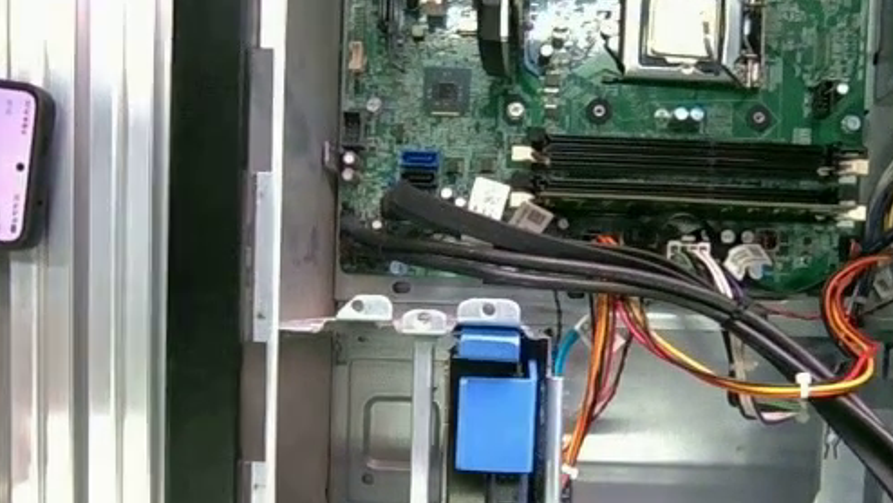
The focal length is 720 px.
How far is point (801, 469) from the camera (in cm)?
35.6
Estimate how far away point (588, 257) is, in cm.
27.0
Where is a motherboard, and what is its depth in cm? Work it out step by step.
Pixel: (639, 67)
Edge pixels: (344, 81), (866, 95)
Span in the image = sqrt((866 - 344)^2 + (95 - 81)^2) = 522 px
Actual span: about 24.5 cm
Distance from the camera = focal length * actual span / span in the image = 720 * 24.5 / 522 = 33.8 cm
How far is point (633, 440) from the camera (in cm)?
35.5
